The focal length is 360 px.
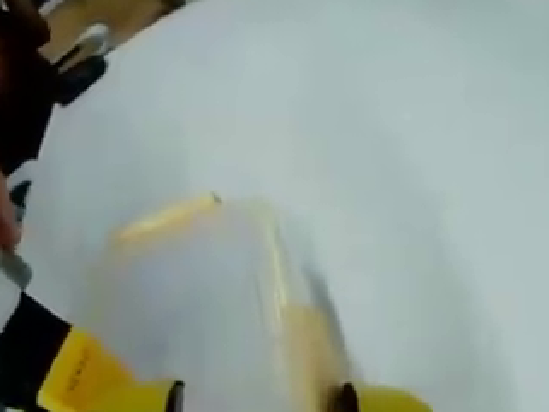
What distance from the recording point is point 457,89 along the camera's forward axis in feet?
0.74

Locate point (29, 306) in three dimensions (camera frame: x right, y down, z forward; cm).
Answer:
(-7.7, 3.1, 9.2)

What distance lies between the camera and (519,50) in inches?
8.78

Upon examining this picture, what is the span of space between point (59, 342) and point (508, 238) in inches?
8.26

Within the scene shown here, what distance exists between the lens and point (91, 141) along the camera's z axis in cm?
37.1

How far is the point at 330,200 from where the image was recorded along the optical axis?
0.22 m

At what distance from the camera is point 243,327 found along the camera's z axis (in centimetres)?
20.0

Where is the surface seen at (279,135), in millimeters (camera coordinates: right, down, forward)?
(4, -51, 262)

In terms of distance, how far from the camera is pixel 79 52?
0.85 m

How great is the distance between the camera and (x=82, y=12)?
1.44 m

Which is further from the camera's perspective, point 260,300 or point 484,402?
point 260,300

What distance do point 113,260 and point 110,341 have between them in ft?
0.22

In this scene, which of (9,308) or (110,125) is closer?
(9,308)

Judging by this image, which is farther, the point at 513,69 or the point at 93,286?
the point at 93,286

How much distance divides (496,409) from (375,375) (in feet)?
0.22

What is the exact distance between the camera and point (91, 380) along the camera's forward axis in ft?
0.31

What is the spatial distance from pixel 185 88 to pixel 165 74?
0.06 m

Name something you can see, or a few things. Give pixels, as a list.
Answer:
- yellow latches (306, 353)
